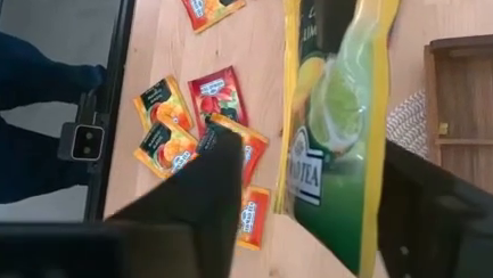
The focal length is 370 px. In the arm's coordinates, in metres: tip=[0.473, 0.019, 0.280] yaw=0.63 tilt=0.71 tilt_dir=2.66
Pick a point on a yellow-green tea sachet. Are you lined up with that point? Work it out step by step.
Yellow-green tea sachet: at (339, 114)
Spot straight below the gripper: (293, 152)
Offset right in the image ≈ 0.018 m
Offset up in the image ≈ 0.006 m
Image right, in the arm's axes = (cos(yaw), sin(yaw)) = (cos(0.63), sin(0.63)) = (0.808, 0.589)
Image up, in the arm's axes = (-sin(yaw), cos(yaw)) = (-0.589, 0.808)
Move = offset right × image right + offset up × image up = 0.018 × (0.808, 0.589) + 0.006 × (-0.589, 0.808) = (0.011, 0.015) m
New position = tip + move = (0.473, 0.019) + (0.011, 0.015) = (0.484, 0.034) m
Length of the move = √(0.011² + 0.015²) = 0.019 m
Lined up (within 0.02 m)? 0.019 < 0.02, so yes
